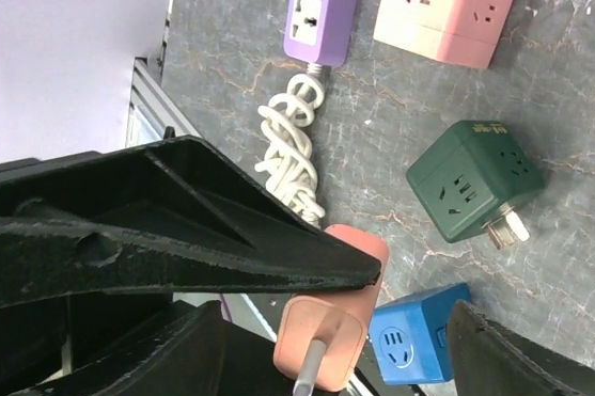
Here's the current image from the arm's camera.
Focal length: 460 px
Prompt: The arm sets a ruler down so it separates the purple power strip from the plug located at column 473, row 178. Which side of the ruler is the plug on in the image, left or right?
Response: Right.

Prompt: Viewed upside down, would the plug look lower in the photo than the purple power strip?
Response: No.

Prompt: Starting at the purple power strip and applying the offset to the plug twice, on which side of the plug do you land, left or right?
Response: Right.

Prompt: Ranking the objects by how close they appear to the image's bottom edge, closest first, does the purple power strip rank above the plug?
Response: No.

